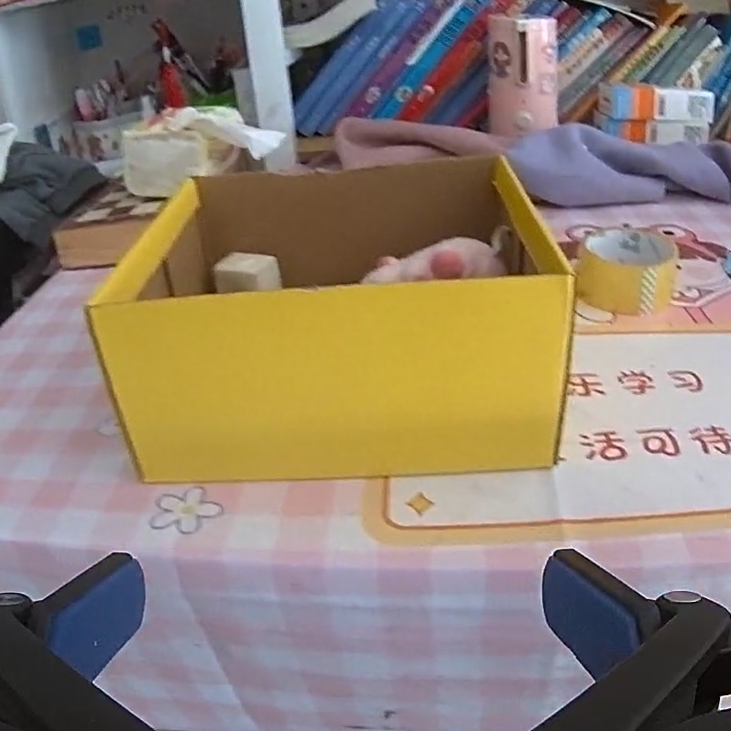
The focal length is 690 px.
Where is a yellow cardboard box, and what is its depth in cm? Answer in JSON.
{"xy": [335, 377], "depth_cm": 33.8}
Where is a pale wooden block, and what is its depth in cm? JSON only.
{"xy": [248, 272], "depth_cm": 49.1}
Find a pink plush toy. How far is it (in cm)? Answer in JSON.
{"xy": [436, 263], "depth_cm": 42.2}
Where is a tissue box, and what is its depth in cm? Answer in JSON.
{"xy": [180, 158], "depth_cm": 64.8}
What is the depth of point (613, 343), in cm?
47.0
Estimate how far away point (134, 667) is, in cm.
40.4
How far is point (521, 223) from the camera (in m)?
0.40
